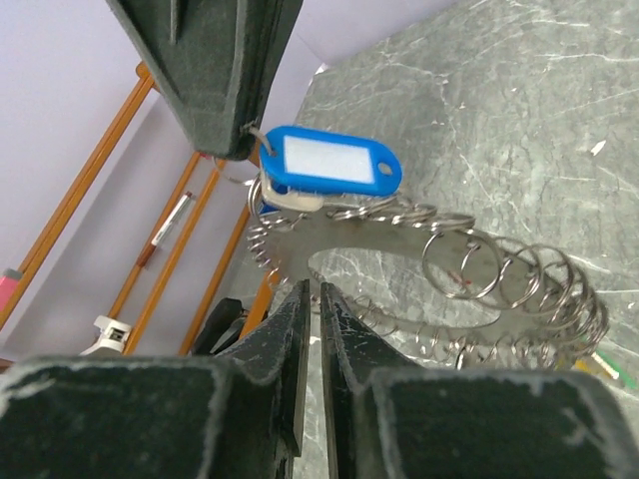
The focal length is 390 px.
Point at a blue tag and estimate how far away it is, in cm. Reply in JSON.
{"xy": [312, 160], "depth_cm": 12.1}
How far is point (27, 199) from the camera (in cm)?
54.9
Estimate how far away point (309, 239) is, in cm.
13.9
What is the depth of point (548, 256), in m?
0.349
